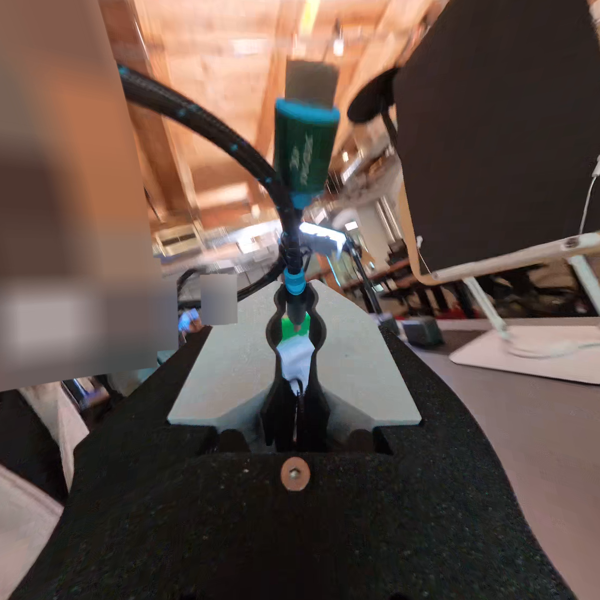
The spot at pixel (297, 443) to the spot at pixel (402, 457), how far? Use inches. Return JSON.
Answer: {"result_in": 5.1}
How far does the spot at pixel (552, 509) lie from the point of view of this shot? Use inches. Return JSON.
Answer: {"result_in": 7.5}
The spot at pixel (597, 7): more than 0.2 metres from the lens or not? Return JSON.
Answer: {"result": true}
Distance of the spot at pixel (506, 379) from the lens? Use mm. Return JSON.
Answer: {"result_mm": 358}
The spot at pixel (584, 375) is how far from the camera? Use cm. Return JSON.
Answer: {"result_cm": 30.3}
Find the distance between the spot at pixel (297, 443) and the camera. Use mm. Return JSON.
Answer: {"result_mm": 168}
